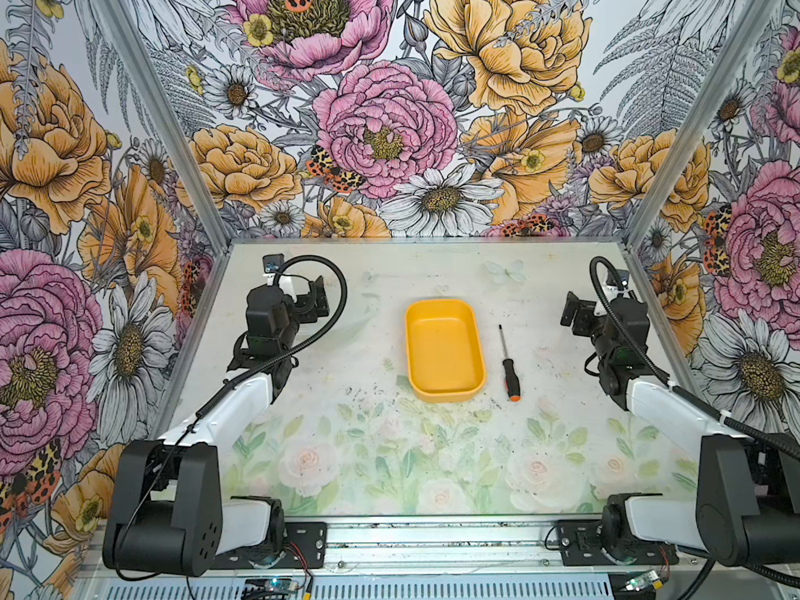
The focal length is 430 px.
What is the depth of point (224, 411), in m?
0.52
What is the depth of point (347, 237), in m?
1.27
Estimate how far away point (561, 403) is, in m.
0.93
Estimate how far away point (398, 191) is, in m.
1.15
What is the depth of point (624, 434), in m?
0.88
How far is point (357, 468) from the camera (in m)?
0.84
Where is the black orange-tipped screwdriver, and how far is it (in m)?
(513, 388), 0.924 m
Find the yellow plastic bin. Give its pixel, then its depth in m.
(446, 362), 0.978 m
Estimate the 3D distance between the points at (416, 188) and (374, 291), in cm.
29.5
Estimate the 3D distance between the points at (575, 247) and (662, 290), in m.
0.25
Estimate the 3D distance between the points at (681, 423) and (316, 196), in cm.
95.7
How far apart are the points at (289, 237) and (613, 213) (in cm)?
94.1
